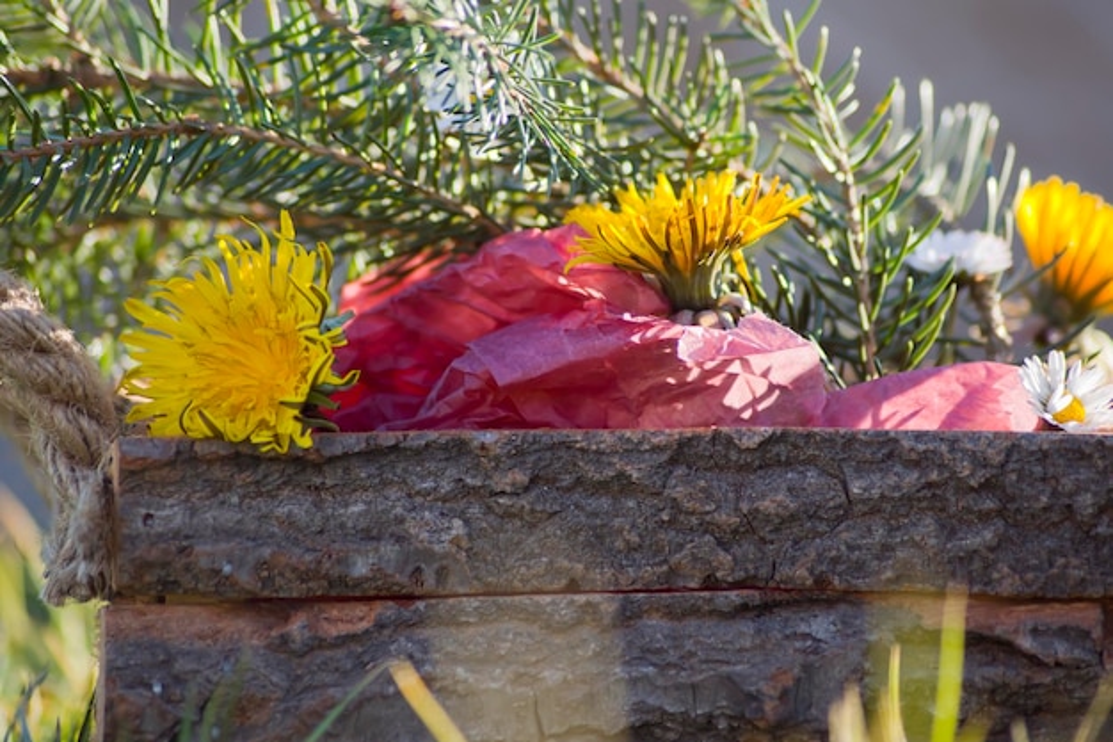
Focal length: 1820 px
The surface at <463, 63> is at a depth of 27.5cm.
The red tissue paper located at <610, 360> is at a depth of 28.4cm.
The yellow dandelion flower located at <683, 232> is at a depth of 29.3cm.
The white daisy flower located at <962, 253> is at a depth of 35.4cm.
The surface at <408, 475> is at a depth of 27.2cm.
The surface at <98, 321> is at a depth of 39.0cm.
